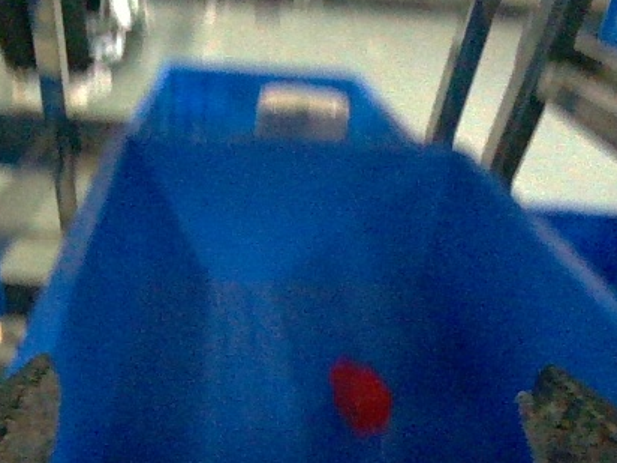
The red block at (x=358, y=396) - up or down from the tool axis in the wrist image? That's a move down.
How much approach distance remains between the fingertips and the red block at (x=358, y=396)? Roughly 28.3 cm ahead of the tips.
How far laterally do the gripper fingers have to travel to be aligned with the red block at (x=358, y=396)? 8.6 cm to the right to line up with the red block at (x=358, y=396).
